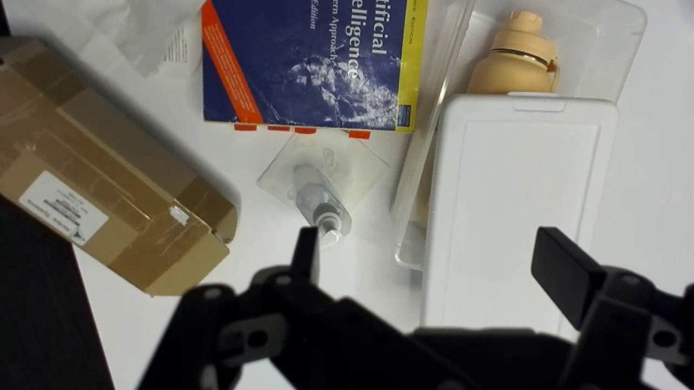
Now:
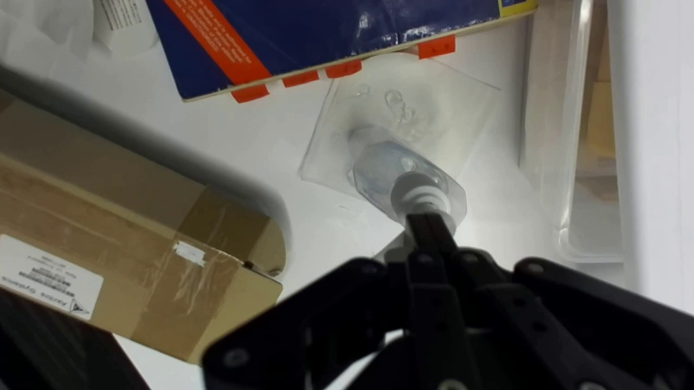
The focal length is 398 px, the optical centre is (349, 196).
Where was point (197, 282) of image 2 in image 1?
[176, 235]
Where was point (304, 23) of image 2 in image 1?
[292, 101]
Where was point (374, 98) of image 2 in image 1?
[317, 150]
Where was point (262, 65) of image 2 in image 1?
[260, 115]
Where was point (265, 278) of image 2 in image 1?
[221, 243]
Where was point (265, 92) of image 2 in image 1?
[254, 129]
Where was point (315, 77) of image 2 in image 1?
[288, 129]
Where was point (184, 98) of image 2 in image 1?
[205, 120]
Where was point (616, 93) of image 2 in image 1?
[432, 187]
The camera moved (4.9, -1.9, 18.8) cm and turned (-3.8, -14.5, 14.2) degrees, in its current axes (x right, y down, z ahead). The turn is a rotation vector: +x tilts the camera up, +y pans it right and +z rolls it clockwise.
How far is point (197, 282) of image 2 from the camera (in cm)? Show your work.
Same point in image 1: (176, 235)
Lens distortion: small
Without the rotation = (176, 235) rotated by (3.8, 14.5, -14.2) degrees = (296, 233)
Disparity in x = 296 - 197 = 99 px
Pixels from centre = 296 - 349 = -53 px
Depth = (focal length × move right - pixels from centre × move ahead) / disparity = (398 × 4.9 - (-53) × 18.8) / 99 = (1950.2 - (-996.4)) / 99 = 2946.6 / 99 = 29.8 cm
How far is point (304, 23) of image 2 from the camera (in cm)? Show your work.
Same point in image 1: (292, 101)
Lens distortion: small
Without the rotation = (292, 101) rotated by (3.8, 14.5, -14.2) degrees = (367, 79)
Disparity in x = 367 - 304 = 63 px
Pixels from centre = 367 - 349 = 18 px
Depth = (focal length × move right - pixels from centre × move ahead) / disparity = (398 × 4.9 - 18 × 18.8) / 63 = (1950.2 - 338.4) / 63 = 1611.8 / 63 = 25.6 cm
